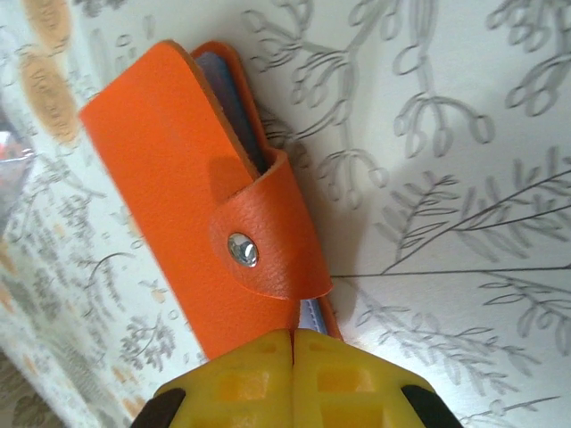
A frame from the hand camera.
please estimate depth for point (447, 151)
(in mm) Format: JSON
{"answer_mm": 72}
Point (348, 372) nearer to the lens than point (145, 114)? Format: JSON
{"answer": true}
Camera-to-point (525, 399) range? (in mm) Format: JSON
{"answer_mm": 88}
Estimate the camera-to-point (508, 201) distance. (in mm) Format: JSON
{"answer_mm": 70}
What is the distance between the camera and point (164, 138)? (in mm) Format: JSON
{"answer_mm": 93}
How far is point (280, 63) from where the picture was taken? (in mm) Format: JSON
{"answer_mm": 83}
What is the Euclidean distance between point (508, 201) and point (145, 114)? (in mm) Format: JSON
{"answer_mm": 89}
